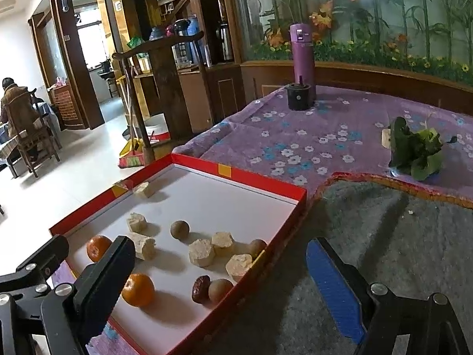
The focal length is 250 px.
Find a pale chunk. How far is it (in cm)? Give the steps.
Position in the image: (200, 251)
Opposite edges: (188, 253), (214, 252)
Apparent size = √((214 − 188)² + (253 − 252)²) = 26 px
Actual size ≈ 2.7 cm
Distance from the camera = focal length × actual size ÷ apparent size = 250 × 2.7 ÷ 26 = 26.0 cm
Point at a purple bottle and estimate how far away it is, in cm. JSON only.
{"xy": [300, 32], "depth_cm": 55.2}
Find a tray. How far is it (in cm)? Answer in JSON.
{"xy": [212, 196], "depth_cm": 35.6}
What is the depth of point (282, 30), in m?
1.30
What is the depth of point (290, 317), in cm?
18.0
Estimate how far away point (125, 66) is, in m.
1.04
